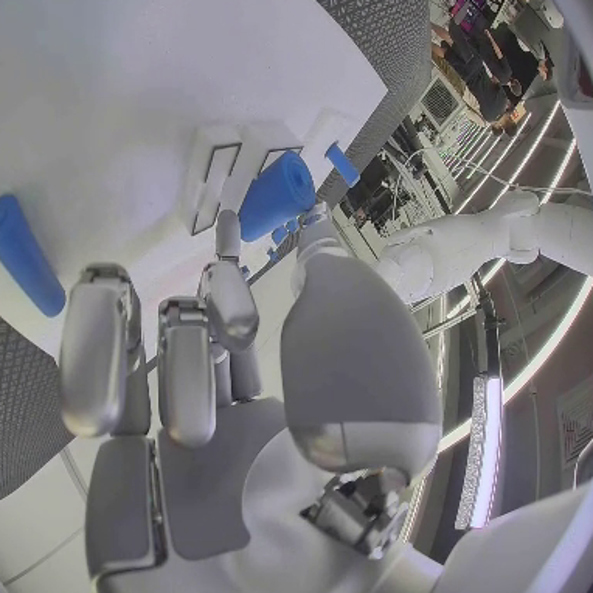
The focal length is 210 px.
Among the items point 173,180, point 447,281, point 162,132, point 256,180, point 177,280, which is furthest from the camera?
point 447,281

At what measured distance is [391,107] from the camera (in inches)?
12.35

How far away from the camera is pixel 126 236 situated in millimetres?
83

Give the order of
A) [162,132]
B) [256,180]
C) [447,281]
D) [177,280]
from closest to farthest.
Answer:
[162,132] → [256,180] → [177,280] → [447,281]

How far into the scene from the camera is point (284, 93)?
101 mm

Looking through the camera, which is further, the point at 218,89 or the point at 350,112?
the point at 350,112

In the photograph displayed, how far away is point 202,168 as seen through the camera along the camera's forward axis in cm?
8.5

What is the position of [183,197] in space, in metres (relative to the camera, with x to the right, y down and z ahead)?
(-0.063, -0.045, 0.101)

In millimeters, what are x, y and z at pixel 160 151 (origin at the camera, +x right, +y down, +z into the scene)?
(-57, -50, 67)

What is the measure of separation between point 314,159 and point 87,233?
0.672 ft

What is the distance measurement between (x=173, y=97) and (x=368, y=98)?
0.235m

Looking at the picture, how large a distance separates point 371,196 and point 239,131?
1.896 meters

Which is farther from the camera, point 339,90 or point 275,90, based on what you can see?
point 339,90

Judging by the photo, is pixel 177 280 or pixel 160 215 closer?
pixel 160 215

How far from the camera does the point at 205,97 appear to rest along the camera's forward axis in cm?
6.5

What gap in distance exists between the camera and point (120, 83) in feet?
0.113

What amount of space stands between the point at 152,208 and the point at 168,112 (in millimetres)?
45

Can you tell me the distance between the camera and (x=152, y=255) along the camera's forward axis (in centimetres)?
11.3

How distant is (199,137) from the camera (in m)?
0.077

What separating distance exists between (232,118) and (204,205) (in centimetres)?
4.2

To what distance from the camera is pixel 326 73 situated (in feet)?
0.367

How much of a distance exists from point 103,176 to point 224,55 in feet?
0.202

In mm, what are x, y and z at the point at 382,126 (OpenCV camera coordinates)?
(190, -277, 364)
